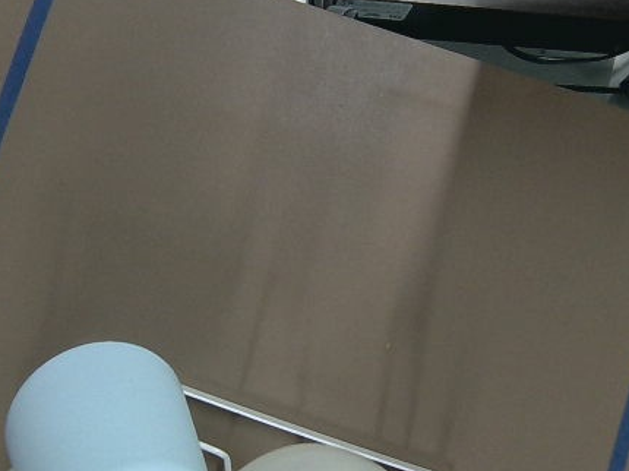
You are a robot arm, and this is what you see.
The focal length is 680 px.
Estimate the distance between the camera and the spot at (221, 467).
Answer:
37.7 cm.
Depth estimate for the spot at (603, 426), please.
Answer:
40.2 cm.
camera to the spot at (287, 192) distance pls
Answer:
38.8 cm.
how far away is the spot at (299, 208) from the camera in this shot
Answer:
38.9 cm.
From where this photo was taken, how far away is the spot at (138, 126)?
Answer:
38.1 cm.
